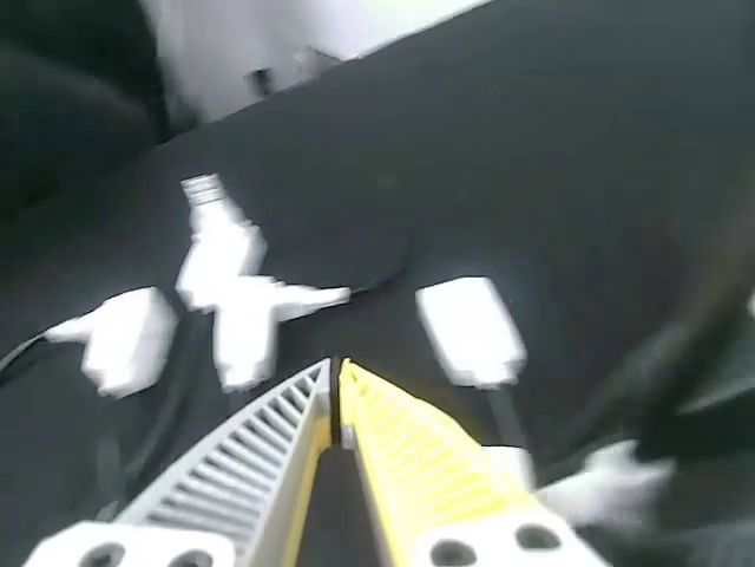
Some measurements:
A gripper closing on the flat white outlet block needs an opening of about 4.3 centimeters.
